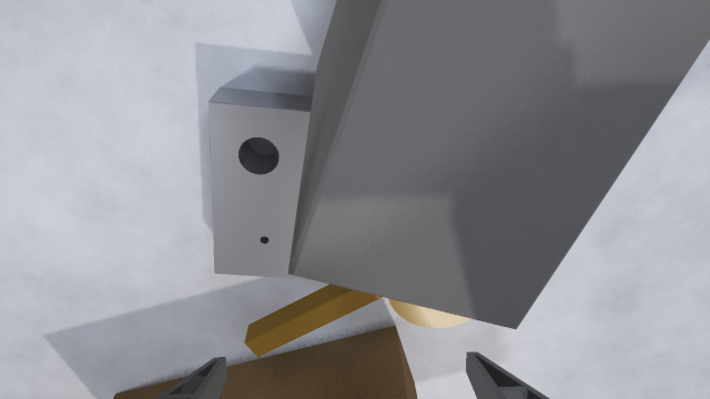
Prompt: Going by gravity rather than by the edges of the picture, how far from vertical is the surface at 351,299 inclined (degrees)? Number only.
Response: 90

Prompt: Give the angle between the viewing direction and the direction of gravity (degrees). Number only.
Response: 28

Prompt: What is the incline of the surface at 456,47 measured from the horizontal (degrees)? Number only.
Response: 0

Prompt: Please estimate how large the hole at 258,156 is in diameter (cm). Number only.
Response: 2

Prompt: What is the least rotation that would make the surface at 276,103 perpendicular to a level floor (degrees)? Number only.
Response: 2

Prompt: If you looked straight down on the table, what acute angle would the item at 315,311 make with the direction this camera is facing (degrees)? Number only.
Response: 64

